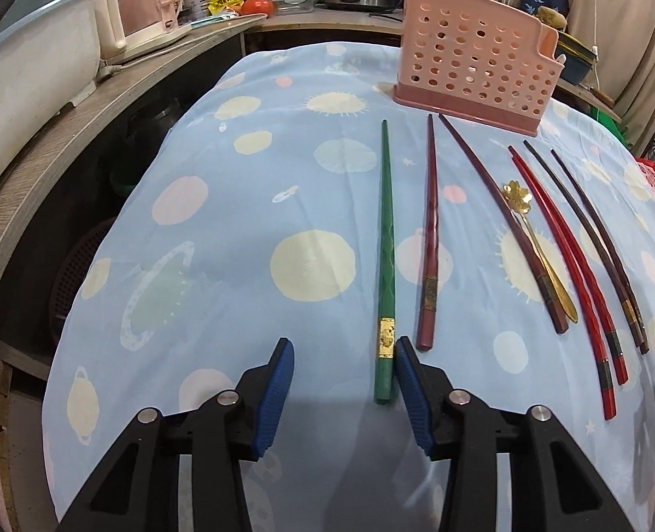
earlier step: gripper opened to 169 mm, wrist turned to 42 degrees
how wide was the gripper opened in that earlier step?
the gripper was opened to 169 mm.
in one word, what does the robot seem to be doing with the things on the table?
sorting
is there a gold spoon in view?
yes, there's one
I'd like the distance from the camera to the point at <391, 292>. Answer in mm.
143
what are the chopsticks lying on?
a blue patterned cloth
